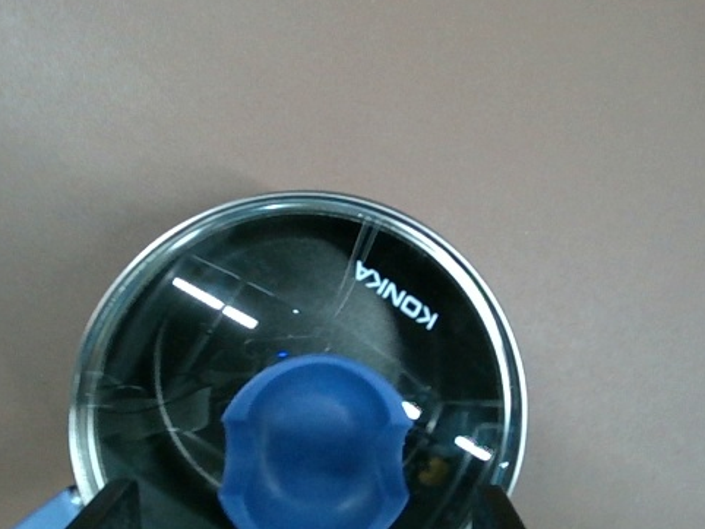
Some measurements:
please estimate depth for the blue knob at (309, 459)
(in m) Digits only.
0.167

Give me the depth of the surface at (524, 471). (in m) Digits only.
0.309

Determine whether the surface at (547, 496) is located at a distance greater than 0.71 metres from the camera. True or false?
false

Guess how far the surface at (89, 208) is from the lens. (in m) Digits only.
0.280

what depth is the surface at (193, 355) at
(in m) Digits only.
0.217

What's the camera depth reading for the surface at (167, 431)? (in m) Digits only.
0.214

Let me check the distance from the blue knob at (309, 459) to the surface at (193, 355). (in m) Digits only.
0.073

